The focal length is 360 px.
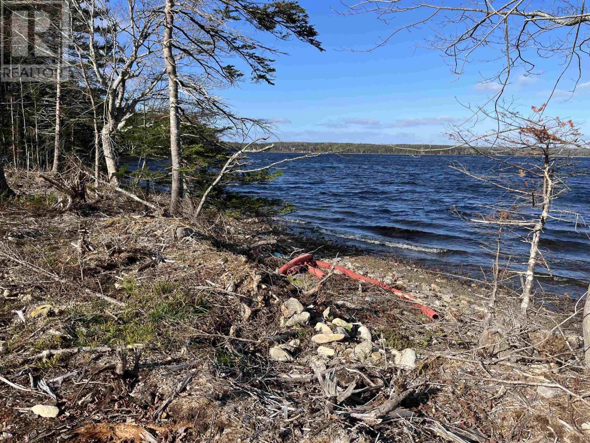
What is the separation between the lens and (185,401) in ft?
9.48

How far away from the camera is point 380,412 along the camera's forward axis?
283 cm

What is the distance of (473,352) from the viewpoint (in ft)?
12.0

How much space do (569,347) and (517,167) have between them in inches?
87.4

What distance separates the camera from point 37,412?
269cm

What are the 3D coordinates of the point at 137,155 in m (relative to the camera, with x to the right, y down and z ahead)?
(-5.22, -2.18, 12.09)

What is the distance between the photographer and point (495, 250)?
1118 cm

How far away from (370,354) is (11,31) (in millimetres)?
16110

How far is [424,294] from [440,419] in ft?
15.4

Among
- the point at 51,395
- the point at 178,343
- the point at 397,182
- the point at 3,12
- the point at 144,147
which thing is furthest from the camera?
the point at 397,182

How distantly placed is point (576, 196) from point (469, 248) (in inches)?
623

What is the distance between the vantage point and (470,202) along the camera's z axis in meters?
21.4

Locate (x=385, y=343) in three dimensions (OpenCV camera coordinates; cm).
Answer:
(104, 139, 416)

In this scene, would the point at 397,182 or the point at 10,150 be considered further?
the point at 397,182

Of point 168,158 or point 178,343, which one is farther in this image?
point 168,158

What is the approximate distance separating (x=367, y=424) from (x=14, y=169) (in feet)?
40.1

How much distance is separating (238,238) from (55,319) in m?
4.03

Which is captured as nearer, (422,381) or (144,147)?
(422,381)

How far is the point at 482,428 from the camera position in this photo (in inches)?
113

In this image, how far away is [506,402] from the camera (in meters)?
3.08

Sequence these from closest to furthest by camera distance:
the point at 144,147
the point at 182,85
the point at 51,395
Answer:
the point at 51,395 → the point at 182,85 → the point at 144,147

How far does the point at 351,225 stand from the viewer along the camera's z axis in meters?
16.4

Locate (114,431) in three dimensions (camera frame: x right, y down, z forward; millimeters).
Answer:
(-1318, 1529, 2650)
